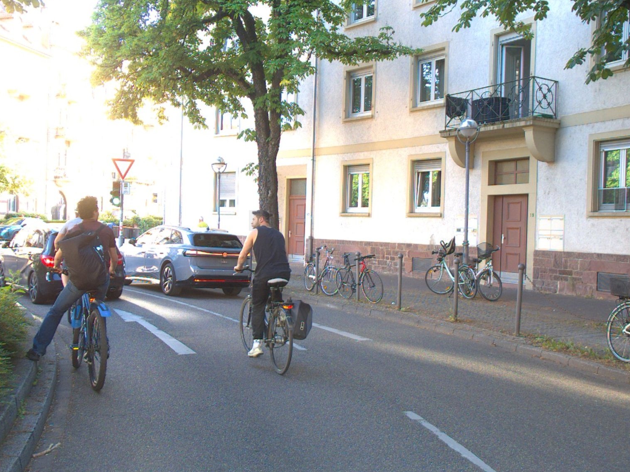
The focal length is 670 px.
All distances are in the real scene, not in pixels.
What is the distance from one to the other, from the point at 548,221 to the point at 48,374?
12999mm

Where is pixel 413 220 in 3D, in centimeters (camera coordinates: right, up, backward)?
(298, 45, -2033)

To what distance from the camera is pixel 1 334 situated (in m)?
5.70

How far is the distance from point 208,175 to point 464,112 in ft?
42.0

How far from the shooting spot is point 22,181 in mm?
49013

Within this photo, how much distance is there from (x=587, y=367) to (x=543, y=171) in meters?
9.19

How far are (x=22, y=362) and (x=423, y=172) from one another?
16.0m

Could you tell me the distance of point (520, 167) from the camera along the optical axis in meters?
18.7

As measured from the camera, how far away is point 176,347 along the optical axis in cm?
863

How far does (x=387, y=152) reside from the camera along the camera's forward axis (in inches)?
833

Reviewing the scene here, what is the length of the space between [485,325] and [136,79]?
14828mm

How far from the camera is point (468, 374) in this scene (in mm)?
7542

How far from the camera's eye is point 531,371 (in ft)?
25.7

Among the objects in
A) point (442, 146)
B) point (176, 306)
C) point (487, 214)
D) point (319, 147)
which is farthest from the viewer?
point (319, 147)

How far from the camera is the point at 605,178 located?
1523 cm

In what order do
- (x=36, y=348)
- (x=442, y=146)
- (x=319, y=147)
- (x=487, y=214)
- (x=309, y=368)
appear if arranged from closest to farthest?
(x=36, y=348) < (x=309, y=368) < (x=487, y=214) < (x=442, y=146) < (x=319, y=147)

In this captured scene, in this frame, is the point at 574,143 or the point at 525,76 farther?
the point at 525,76

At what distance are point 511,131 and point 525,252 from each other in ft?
9.74

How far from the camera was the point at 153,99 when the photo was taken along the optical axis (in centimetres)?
2314

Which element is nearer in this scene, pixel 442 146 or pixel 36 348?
pixel 36 348

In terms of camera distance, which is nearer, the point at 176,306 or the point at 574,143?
the point at 176,306

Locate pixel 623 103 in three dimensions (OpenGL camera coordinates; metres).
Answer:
(6.68, 2.74, -14.63)

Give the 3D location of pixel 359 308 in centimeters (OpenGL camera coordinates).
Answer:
(89, -140, -1356)
